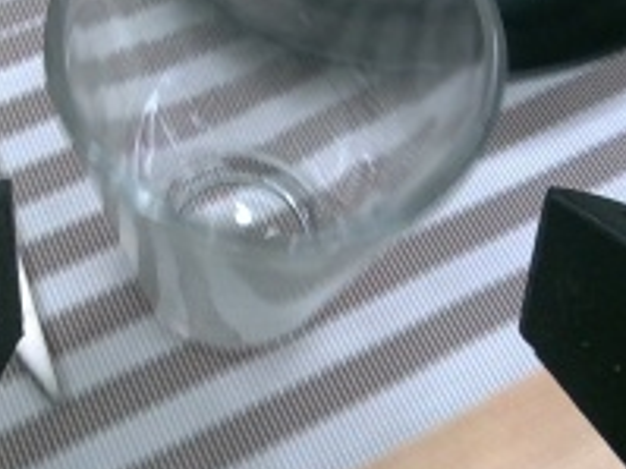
Work out how far the striped placemat at (492, 206) is from the camera's viewpoint. (Unit: inches) Maybe 8.3 inches.
Tell me the distance from the viewpoint to the surface at (14, 130). (Unit: inches) About 7.7 inches.
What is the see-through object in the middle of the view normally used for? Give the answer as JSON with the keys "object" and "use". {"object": "drinking glass", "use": "holding drinks"}
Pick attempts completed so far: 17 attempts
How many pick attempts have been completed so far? 17 attempts
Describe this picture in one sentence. An empty clear glass stands on a striped brown and whitish mat, with black gripper parts at the left and right edges and a dark object at the top right.
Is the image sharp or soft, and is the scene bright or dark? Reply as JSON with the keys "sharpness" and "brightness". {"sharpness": "soft", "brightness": "bright"}
I want to know how far the surface at (297, 439) is from the camera. (Unit: inches) Roughly 7.3 inches from the viewpoint.
So how far is the surface at (369, 385) from the striped placemat at (492, 206) (inches)? 2.6 inches
